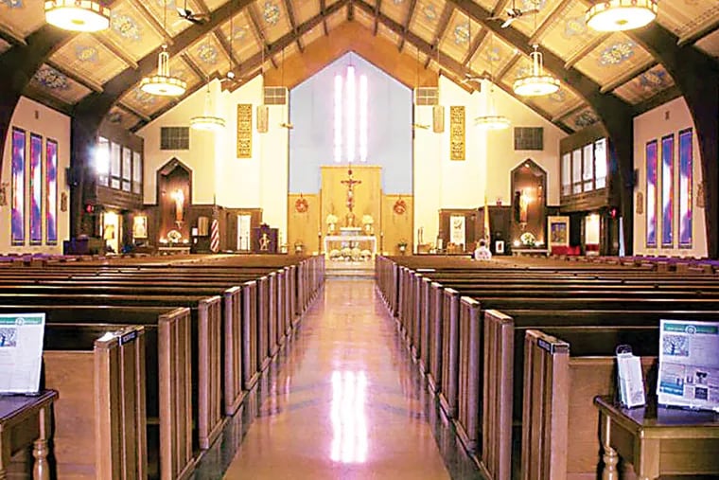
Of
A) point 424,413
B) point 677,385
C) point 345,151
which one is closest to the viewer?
point 677,385

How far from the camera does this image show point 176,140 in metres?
20.8

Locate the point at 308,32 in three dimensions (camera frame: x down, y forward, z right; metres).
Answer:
(-6.33, 20.50, -1.55)

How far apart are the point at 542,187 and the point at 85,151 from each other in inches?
514

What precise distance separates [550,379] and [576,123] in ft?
60.8

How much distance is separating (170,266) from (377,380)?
3505mm

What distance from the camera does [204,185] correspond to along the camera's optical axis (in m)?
20.6

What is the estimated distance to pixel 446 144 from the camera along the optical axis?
71.0 ft

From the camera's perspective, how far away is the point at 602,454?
2.33 metres

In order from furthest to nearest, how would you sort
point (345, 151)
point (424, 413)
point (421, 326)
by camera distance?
point (345, 151)
point (421, 326)
point (424, 413)

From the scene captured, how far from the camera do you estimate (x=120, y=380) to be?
7.70 feet

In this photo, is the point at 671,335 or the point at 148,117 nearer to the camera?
the point at 671,335

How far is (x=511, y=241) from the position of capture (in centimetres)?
2047

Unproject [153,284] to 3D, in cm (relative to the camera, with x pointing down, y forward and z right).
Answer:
(31, 474, -145)

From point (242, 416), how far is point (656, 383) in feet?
8.36

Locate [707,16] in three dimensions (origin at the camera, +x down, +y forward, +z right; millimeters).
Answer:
(-3602, 10828, 5609)

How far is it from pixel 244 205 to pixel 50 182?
7.29 m

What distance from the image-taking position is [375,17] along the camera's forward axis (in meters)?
19.4

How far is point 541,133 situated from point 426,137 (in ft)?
12.0

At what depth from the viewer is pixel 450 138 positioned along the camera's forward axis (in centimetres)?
2156

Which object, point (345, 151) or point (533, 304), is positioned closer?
point (533, 304)

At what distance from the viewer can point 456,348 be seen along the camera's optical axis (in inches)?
157

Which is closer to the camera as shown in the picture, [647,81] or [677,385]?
[677,385]
